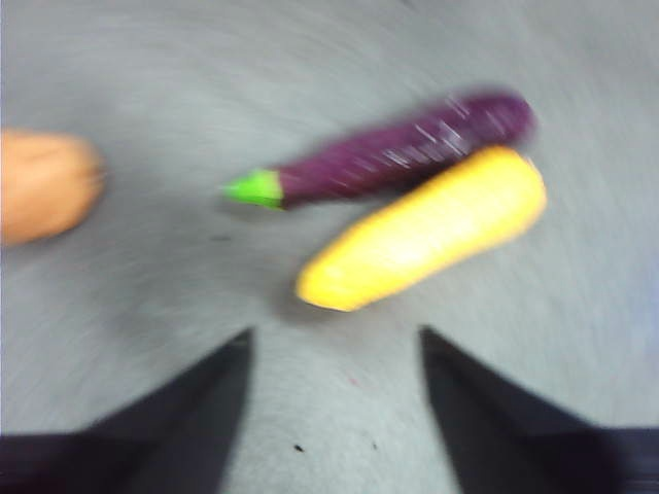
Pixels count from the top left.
Q1. Range to the corn cob at (x=427, y=233)? Use meters.
A1. The corn cob at (x=427, y=233) lies at roughly 0.237 m from the camera.

Q2. Estimate how far from the lens the potato at (x=41, y=184) is. Use meters.
A2. Along the camera's viewing axis, the potato at (x=41, y=184) is 0.244 m out.

Q3. Find the distance between the point at (x=598, y=404) and the camera. Use meters.
A3. The point at (x=598, y=404) sits 0.245 m from the camera.

